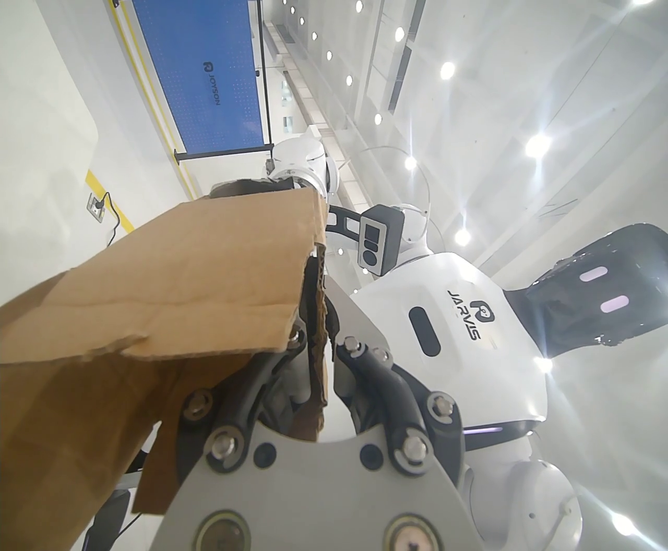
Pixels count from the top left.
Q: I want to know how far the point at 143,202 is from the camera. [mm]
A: 1933 mm
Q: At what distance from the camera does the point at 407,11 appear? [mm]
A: 3873 mm
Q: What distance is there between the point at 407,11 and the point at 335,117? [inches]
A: 104.5 in
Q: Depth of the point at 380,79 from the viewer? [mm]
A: 4998 mm
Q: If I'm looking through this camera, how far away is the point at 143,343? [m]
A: 0.061 m
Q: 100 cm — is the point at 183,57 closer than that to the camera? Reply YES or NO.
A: NO
